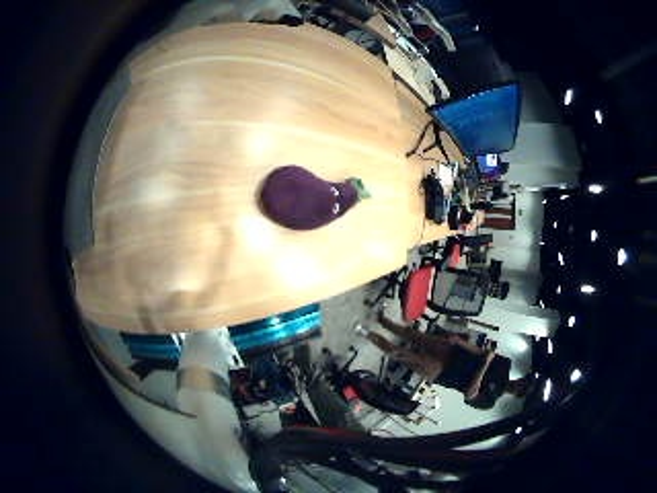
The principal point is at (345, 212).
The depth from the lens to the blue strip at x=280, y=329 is 30 centimetres.
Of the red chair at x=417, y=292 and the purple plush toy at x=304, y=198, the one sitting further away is the red chair.
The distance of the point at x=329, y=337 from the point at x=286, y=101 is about 157 centimetres.
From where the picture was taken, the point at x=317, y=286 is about 29 centimetres away.
